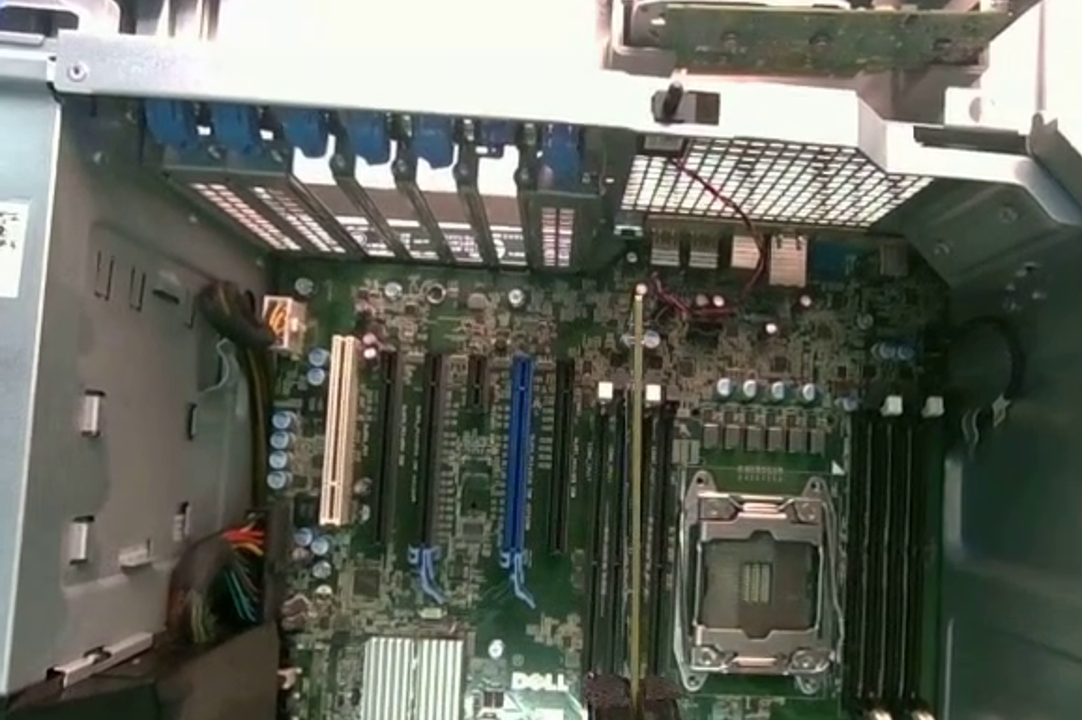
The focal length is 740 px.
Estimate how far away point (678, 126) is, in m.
0.209
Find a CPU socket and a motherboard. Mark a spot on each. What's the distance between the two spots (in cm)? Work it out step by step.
CPU socket: pixel (759, 604), depth ≈ 35.0 cm
Motherboard: pixel (609, 425), depth ≈ 35.3 cm
Offset across the image ≈ 11.1 cm
Depth offset = 35.3 − 35.0 = 0.3 cm
Total distance = √(offset across the image² + depth offset²) = √(11.1² + 0.3²) = 11.1 cm
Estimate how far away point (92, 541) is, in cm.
22.7
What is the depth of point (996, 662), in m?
0.314
